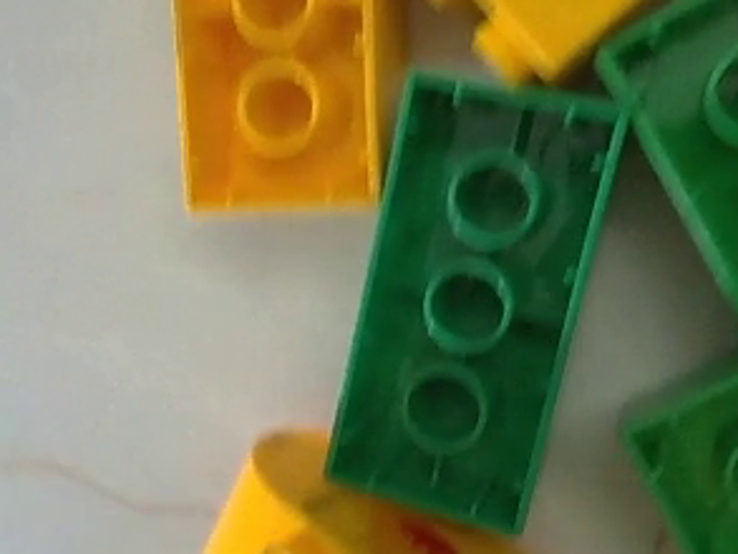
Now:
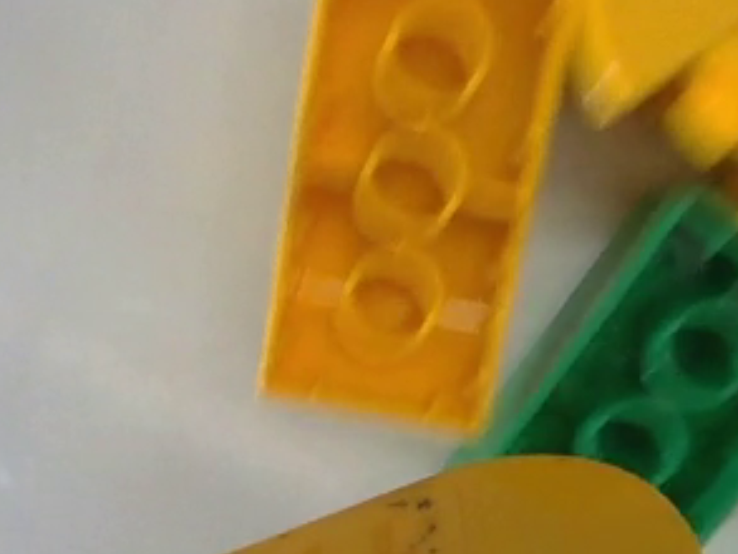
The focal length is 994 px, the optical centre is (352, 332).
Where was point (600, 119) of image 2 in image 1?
out of view
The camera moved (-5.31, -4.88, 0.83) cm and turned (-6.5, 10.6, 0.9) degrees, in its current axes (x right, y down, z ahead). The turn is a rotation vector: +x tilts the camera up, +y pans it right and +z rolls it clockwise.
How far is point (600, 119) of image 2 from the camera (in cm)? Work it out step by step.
Same point in image 1: out of view, so can't triangulate
Depth by eye ≈ 14.2 cm
